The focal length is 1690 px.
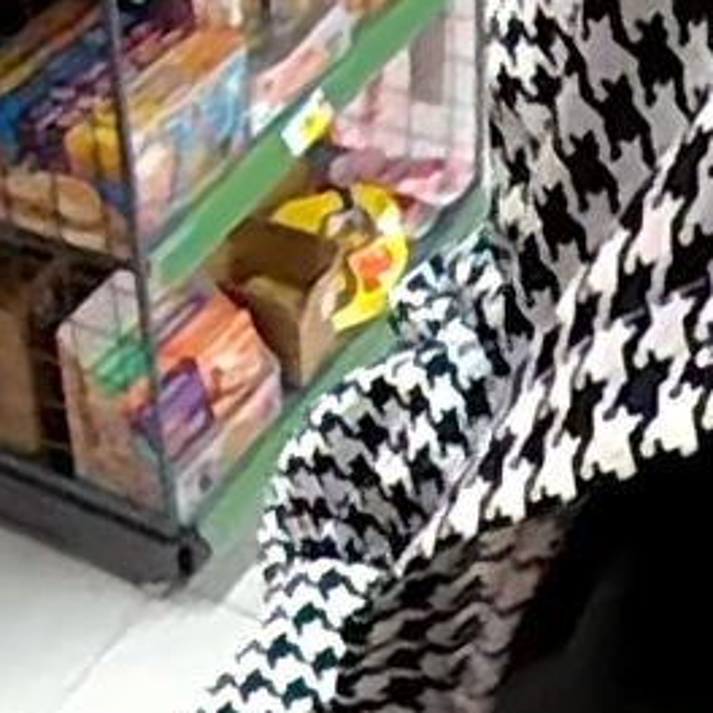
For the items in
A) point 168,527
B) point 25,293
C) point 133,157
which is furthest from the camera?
point 168,527

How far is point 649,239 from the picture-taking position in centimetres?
25.1

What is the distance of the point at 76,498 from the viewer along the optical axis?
5.788 feet

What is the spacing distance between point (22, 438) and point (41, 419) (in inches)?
1.45

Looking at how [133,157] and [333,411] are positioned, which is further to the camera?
[133,157]

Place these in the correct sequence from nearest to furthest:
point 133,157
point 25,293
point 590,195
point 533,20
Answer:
point 590,195 < point 533,20 < point 133,157 < point 25,293

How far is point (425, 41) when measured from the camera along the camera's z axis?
1904 millimetres

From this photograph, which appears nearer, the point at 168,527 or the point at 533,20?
the point at 533,20

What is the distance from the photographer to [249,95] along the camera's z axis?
160.5 centimetres

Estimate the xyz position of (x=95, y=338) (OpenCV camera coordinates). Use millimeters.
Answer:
(-249, -17, 1604)

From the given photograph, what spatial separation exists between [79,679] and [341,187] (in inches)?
25.34

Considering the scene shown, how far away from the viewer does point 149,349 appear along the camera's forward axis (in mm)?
1668

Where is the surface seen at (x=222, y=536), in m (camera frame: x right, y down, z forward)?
(-0.139, 0.187, 1.748)

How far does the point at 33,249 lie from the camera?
1.586 meters

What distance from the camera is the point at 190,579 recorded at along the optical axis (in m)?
1.757

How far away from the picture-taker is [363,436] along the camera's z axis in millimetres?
429

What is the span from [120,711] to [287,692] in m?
1.360

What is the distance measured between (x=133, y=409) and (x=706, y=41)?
145.5 cm

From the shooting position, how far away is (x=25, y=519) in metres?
1.799

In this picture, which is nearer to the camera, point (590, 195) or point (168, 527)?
point (590, 195)

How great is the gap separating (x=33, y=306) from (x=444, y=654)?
1.353m

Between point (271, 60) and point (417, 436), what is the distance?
1258 millimetres

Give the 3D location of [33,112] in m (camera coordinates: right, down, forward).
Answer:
(-0.286, -0.216, 1.491)
